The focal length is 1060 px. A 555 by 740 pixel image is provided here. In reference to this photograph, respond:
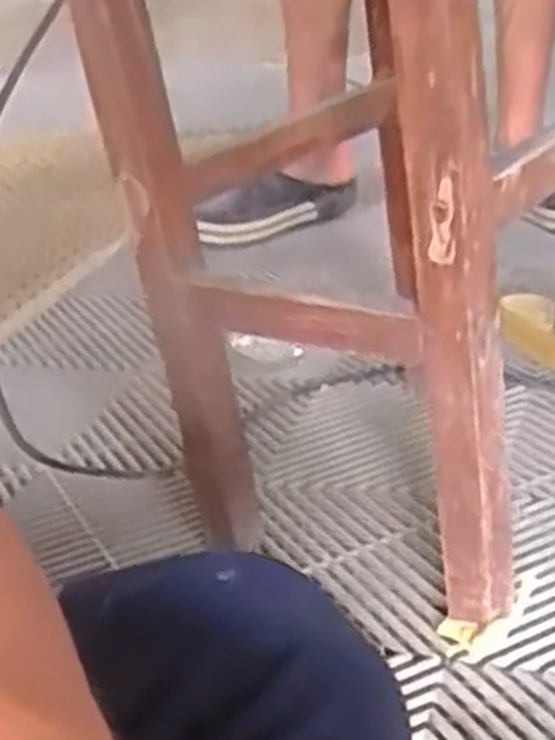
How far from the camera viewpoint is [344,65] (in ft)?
5.171

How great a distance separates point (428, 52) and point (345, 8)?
1.011 metres

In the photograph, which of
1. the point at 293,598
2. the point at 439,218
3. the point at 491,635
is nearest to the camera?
the point at 293,598

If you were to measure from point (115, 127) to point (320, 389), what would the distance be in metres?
0.436

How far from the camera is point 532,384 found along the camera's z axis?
1.047 metres

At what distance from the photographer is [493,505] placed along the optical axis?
61.9 centimetres

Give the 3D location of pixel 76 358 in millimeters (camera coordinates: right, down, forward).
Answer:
(-221, -10, 1188)

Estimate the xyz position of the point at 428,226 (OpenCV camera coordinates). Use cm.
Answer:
(7.7, -7.1, 55.6)

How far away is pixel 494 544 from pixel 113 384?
0.618 metres

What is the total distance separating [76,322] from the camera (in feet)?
4.080

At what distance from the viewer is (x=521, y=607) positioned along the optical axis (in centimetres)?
69.3

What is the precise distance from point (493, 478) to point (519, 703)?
0.439 ft

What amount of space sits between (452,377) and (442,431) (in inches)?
1.46

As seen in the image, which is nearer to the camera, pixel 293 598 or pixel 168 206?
pixel 293 598

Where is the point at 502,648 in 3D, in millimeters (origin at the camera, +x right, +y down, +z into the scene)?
(143, 176, 655)

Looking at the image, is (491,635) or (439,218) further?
(491,635)

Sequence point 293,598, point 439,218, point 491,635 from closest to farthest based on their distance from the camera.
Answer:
1. point 293,598
2. point 439,218
3. point 491,635

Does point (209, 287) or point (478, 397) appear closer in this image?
point (478, 397)

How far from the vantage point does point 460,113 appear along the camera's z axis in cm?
54.2

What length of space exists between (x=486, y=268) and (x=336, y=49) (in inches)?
42.00

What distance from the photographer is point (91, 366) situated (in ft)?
3.872

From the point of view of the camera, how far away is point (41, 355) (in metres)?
1.218

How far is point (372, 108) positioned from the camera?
813 mm
